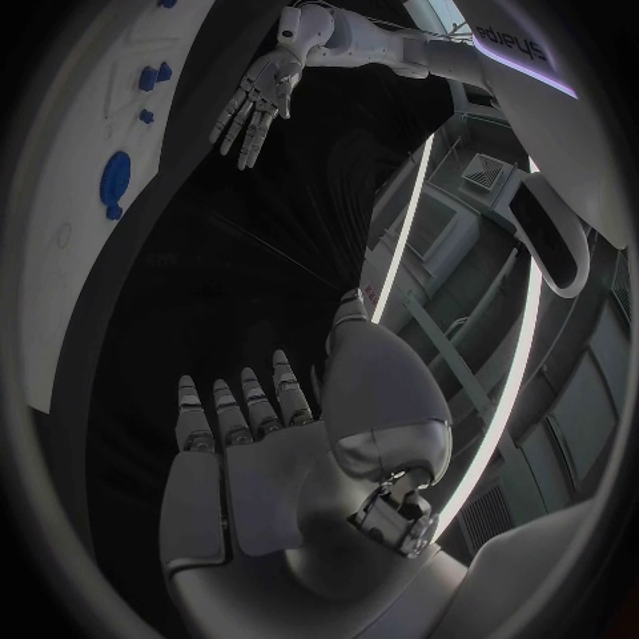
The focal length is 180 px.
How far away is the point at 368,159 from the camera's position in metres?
1.08

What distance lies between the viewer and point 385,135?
989 millimetres

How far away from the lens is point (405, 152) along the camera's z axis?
114.1 centimetres
